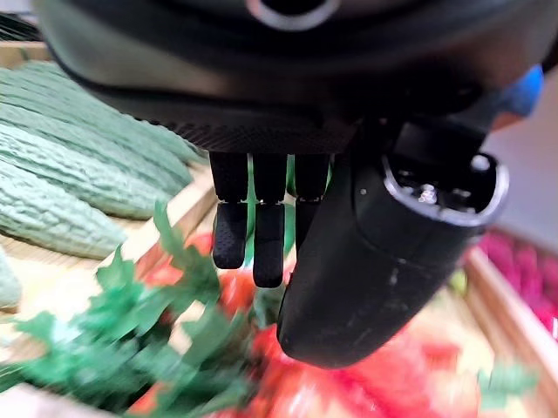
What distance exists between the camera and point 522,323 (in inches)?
11.22

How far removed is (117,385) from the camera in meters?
0.127

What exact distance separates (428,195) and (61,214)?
24.4 centimetres

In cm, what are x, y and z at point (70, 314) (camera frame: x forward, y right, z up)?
(14.8, -12.7, -5.3)

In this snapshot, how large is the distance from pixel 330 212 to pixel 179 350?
0.422 feet

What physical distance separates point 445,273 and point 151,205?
0.256m

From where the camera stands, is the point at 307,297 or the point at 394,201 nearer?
the point at 394,201

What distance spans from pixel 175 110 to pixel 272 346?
0.398 ft

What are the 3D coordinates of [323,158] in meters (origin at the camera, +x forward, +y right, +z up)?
(0.126, 0.014, 0.030)

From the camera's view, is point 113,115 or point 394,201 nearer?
point 394,201

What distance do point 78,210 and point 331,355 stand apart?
0.719ft

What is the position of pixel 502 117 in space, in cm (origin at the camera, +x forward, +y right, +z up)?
(5.1, 4.0, 2.0)

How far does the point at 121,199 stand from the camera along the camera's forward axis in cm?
23.7

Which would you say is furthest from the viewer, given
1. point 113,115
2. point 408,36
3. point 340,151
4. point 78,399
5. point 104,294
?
point 113,115

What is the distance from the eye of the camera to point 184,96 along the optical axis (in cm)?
5.3

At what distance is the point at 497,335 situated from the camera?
301 millimetres

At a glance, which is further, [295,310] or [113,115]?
[113,115]

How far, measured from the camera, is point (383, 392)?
0.136 meters

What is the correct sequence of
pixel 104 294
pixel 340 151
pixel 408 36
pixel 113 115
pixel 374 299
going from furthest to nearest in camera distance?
pixel 113 115 → pixel 104 294 → pixel 340 151 → pixel 374 299 → pixel 408 36

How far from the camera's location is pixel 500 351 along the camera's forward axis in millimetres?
290

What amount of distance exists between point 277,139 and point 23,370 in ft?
0.514

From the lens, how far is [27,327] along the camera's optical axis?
0.430ft

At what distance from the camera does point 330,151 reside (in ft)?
0.287
